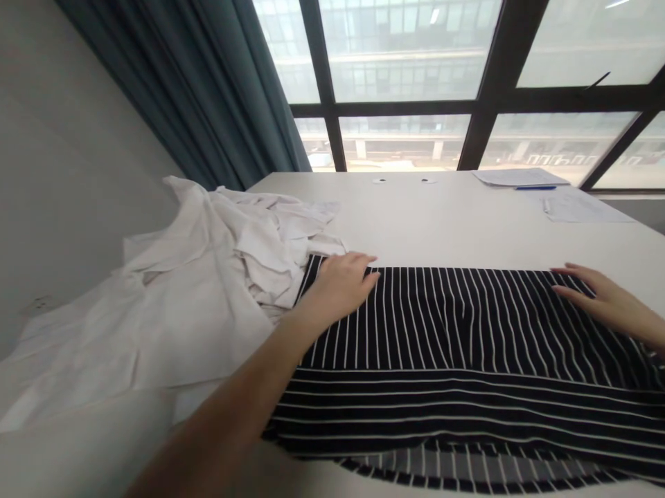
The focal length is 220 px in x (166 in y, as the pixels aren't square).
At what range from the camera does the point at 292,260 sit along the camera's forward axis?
1.357 feet

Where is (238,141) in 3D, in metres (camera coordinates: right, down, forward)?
(-0.448, -0.714, 1.214)

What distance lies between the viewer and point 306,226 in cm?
53.2

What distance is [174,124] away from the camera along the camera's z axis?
1171 millimetres

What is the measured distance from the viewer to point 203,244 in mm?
505

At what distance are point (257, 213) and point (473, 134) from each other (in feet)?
4.163

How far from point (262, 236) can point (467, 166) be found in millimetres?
1345

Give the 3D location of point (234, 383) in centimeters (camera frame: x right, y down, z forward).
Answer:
(-8.2, 15.7, 21.4)

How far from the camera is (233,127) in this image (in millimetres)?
1166

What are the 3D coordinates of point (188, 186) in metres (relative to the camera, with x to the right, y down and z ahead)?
(-0.300, -0.181, 0.552)

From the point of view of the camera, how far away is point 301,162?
1.260 metres

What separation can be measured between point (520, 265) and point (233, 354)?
0.509m

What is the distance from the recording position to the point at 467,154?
3.621ft

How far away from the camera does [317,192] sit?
0.849 m

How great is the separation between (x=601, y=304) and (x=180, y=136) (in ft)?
5.348

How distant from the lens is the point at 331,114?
3.830ft

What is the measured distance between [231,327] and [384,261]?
28.6 cm
